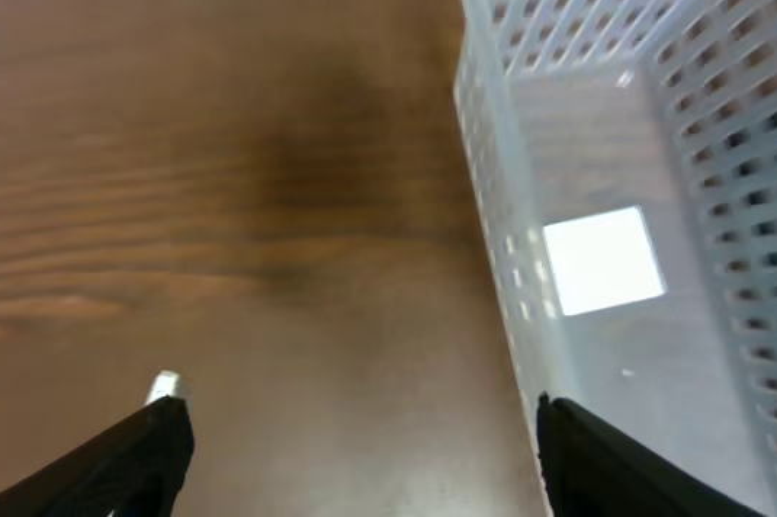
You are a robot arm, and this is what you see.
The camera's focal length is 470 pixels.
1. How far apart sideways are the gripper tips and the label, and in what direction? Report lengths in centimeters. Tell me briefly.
For the label: 12.1cm to the right.
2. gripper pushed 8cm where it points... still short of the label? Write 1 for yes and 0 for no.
1
